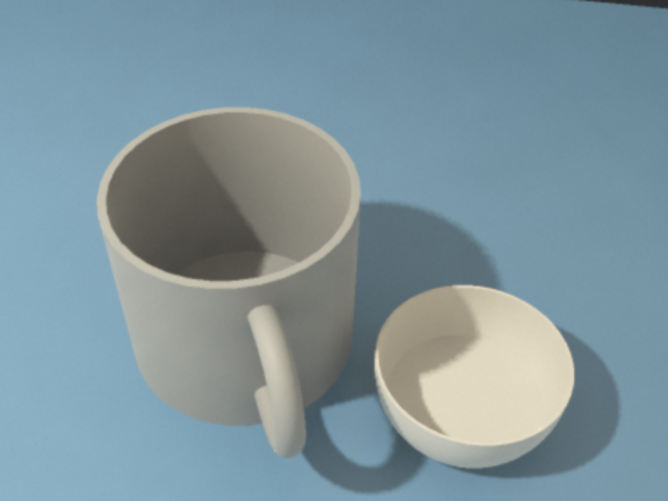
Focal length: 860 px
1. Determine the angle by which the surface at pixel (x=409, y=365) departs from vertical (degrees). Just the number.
90
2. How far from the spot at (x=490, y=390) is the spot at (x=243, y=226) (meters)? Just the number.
0.12
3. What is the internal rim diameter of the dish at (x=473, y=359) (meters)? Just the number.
0.07
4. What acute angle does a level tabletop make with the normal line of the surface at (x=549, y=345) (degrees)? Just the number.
6
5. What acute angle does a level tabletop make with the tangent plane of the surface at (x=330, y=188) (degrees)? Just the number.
90
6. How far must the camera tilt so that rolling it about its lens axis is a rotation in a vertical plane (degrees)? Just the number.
47
